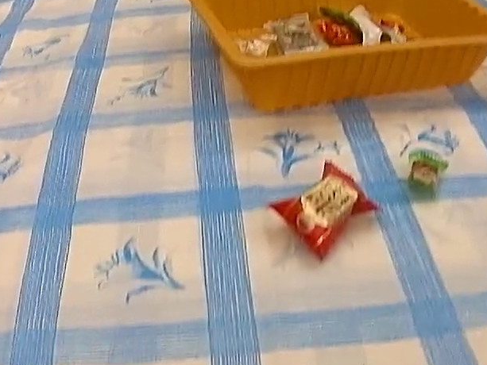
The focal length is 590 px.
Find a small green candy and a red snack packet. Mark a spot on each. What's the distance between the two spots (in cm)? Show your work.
Small green candy: at (427, 170), depth ≈ 42.5 cm
Red snack packet: at (323, 205), depth ≈ 37.8 cm
Difference in the image plane ≈ 8.5 cm
Depth difference = 42.5 - 37.8 = 4.7 cm
Straight-line distance = √(difference in the image plane² + depth difference²) = √(8.5² + 4.7²) = 9.7 cm
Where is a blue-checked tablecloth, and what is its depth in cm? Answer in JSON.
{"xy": [142, 217], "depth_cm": 40.0}
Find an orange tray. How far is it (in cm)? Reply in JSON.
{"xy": [269, 90], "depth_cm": 46.5}
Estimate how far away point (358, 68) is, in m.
0.474
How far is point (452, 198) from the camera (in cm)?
42.4
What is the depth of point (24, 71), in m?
0.540
